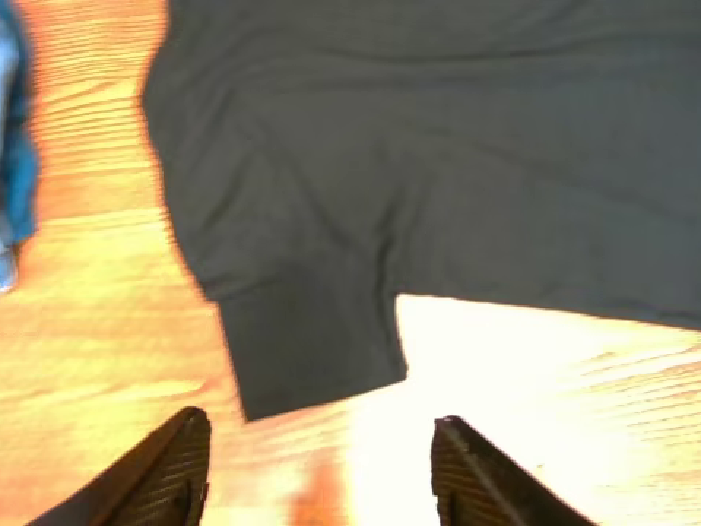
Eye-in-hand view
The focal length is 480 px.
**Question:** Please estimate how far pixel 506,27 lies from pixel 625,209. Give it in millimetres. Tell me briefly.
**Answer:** Around 191 mm.

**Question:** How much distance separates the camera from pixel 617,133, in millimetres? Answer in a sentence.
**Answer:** It's about 423 mm away.

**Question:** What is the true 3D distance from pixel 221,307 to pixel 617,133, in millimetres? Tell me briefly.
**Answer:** ~382 mm

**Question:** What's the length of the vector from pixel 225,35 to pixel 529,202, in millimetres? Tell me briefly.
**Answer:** Best guess: 310 mm.

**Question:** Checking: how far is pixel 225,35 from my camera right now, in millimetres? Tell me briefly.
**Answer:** Looks like 424 mm.

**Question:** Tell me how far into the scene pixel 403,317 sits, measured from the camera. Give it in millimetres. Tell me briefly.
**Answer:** 429 mm from the camera.

